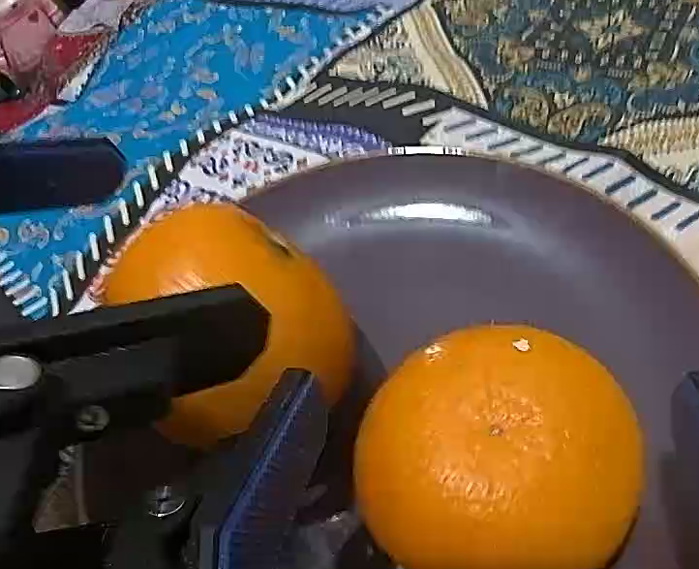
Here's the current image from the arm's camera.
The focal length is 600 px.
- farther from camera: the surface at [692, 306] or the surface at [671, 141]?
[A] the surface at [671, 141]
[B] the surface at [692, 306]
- A
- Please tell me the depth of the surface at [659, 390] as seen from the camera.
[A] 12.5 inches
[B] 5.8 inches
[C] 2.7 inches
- B
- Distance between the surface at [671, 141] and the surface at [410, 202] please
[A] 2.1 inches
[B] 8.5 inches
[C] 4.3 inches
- C
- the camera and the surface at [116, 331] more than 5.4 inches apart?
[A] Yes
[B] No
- B
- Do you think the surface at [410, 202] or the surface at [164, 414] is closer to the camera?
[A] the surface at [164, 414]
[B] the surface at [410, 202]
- A
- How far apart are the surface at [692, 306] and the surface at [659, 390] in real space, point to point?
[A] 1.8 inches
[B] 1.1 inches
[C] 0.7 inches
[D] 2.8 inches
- B
